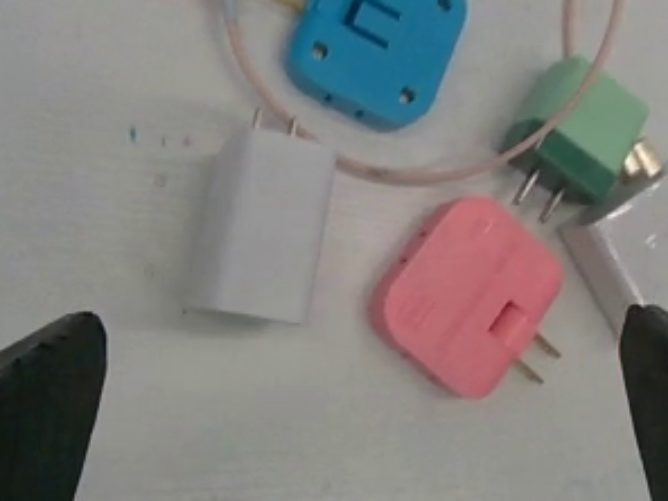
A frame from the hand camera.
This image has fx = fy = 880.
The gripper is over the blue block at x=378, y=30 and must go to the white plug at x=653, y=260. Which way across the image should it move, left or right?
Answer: right
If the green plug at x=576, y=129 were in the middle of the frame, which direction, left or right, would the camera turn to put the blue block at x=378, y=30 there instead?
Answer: left
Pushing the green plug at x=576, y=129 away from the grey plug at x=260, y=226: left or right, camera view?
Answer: right
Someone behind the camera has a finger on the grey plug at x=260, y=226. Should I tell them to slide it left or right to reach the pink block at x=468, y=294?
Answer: right
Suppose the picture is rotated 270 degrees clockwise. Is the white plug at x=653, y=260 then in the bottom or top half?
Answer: top
